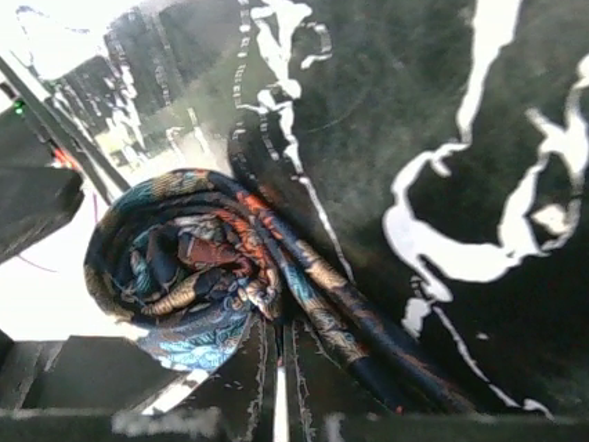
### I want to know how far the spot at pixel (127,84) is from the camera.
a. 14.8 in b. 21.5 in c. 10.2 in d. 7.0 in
d

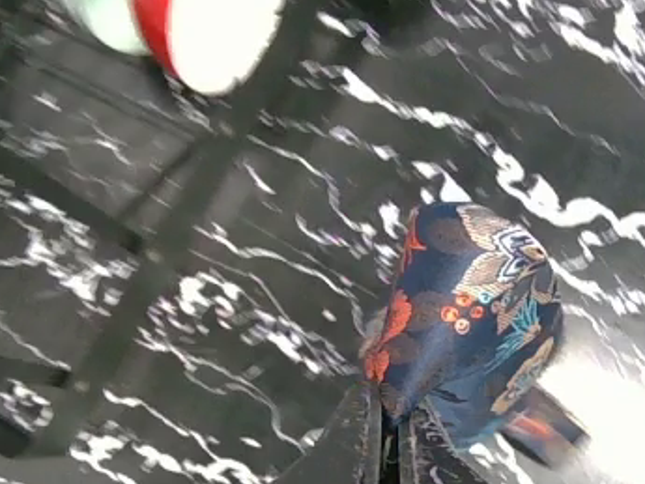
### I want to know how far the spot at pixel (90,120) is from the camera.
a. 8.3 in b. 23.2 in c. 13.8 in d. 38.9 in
b

